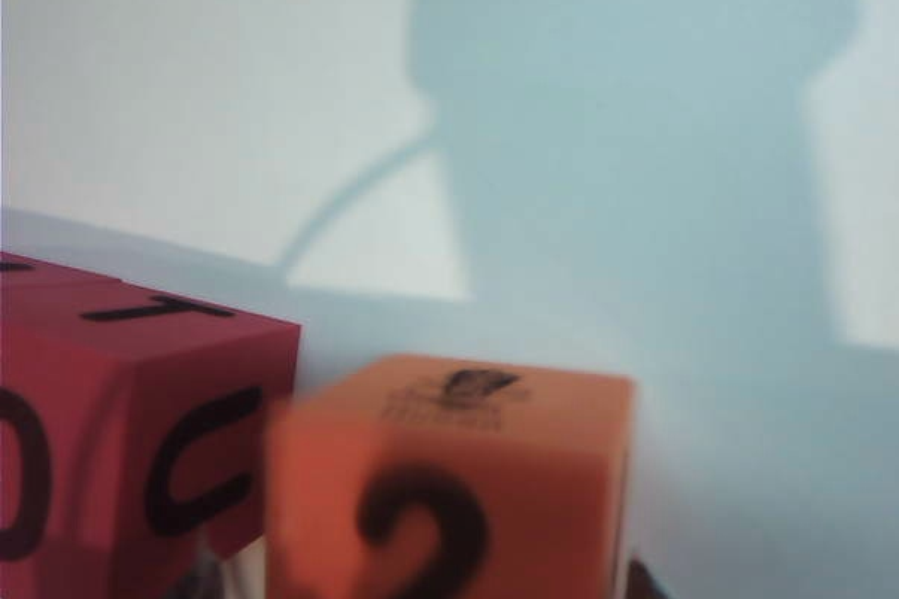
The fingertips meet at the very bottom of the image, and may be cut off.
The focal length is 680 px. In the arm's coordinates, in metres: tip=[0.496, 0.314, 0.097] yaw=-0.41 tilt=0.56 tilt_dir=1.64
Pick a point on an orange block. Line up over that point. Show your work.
Orange block: at (449, 510)
Going straight down, the gripper lands at: (422, 575)
Error right in the picture ~ 0.004 m
Error up in the picture ~ 0.011 m
Picture right, in the arm's axes = (cos(yaw), sin(yaw)) = (cos(-0.41), sin(-0.41)) = (0.917, -0.399)
Picture up, in the arm's axes = (-sin(yaw), cos(yaw)) = (0.399, 0.917)
Move = error right * picture right + error up * picture up = 0.004 * (0.917, -0.399) + 0.011 * (0.399, 0.917) = (0.008, 0.008) m
New position = tip + move = (0.496, 0.314) + (0.008, 0.008) = (0.504, 0.322) m
Distance to move = sqrt(0.008**2 + 0.008**2) = 0.011 m
Lined up before moving (within 0.02 m)? 0.011 < 0.02, so yes
